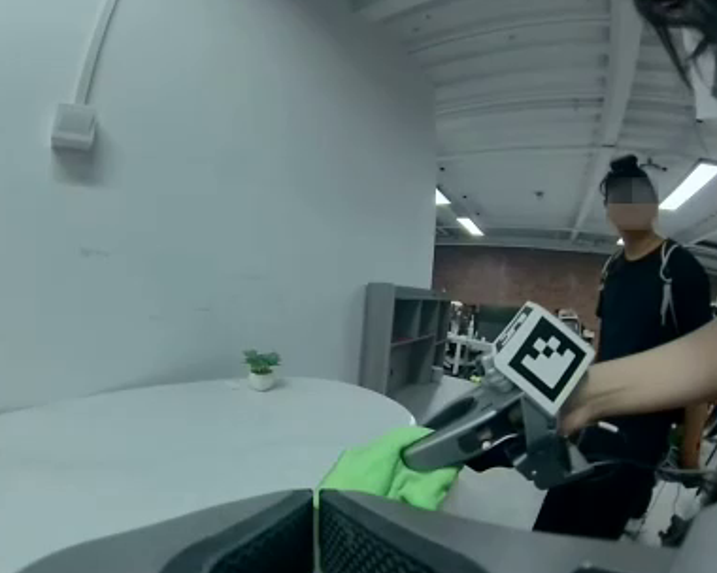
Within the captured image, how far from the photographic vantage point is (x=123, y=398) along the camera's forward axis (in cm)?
45.0

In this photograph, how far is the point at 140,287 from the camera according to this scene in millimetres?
549

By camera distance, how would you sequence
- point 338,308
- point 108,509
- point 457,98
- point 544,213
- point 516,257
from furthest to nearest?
point 516,257, point 544,213, point 457,98, point 338,308, point 108,509

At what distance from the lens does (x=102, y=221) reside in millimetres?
477

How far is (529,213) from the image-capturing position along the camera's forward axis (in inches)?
183.32

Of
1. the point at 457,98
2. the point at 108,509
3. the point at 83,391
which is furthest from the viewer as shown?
the point at 457,98

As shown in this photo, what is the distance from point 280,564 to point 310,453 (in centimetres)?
36.5

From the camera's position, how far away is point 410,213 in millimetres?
1723

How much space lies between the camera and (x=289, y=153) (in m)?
0.931

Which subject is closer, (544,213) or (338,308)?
(338,308)

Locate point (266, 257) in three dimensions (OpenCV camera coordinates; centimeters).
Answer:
(-28.1, -9.8, 86.6)

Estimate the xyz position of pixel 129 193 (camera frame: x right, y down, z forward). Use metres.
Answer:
(-0.504, -0.240, 0.525)

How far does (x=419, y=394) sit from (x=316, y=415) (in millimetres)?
1191

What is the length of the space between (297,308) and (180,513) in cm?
79.2

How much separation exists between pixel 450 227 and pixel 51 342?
16.819 feet

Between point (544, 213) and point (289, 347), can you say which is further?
point (544, 213)

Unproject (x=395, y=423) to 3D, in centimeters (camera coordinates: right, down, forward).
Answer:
(7.9, 26.4, 51.7)

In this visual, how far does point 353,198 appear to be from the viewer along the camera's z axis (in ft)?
4.072

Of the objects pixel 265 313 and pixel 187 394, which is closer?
pixel 187 394

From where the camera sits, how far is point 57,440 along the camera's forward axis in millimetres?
259

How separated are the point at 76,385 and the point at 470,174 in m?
4.153

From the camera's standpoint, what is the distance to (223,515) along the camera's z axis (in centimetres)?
6.4

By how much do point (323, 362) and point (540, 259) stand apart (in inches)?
204.82
